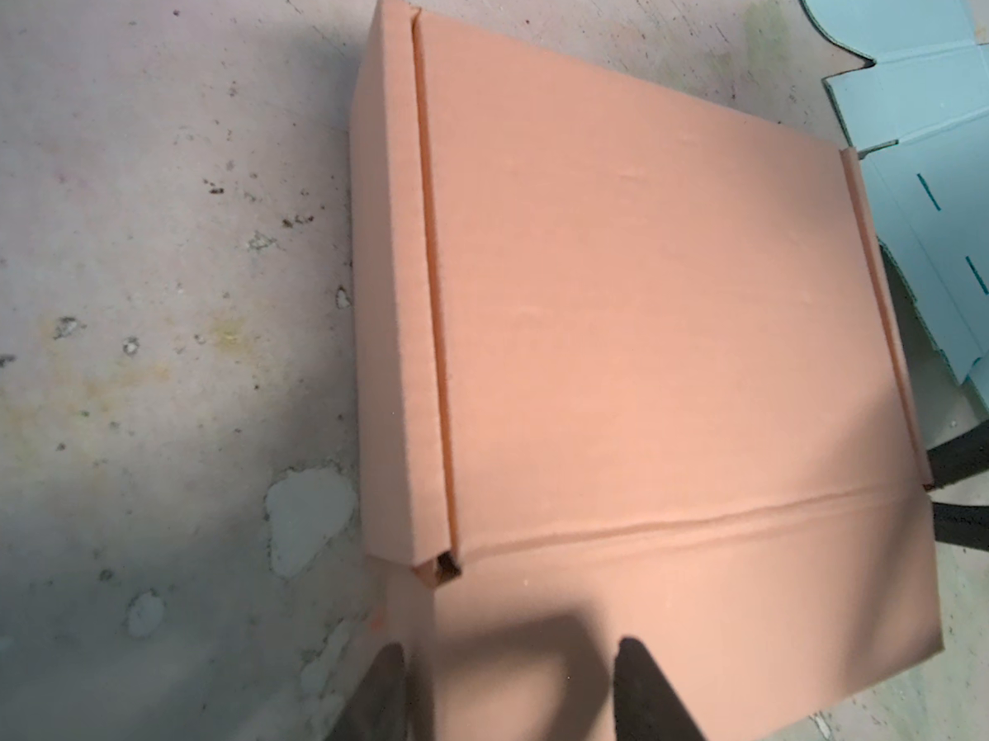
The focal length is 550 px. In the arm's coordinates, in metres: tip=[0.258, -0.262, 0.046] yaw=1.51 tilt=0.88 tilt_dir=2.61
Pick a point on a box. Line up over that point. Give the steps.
Box: pixel (642, 459)
Spot straight below the gripper: (503, 668)
Offset right in the picture ~ 0.029 m
Offset up in the picture ~ 0.034 m
Picture right, in the arm's axes = (cos(yaw), sin(yaw)) = (cos(1.51), sin(1.51)) = (0.061, 0.998)
Picture up, in the arm's axes = (-sin(yaw), cos(yaw)) = (-0.998, 0.061)
Move = offset right * picture right + offset up * picture up = 0.029 * (0.061, 0.998) + 0.034 * (-0.998, 0.061) = (-0.032, 0.031) m
New position = tip + move = (0.258, -0.262) + (-0.032, 0.031) = (0.226, -0.231) m
Length of the move = sqrt((-0.032)**2 + 0.031**2) = 0.045 m
Lined up to begin with (within 0.02 m)? 0.045 >= 0.02, so no
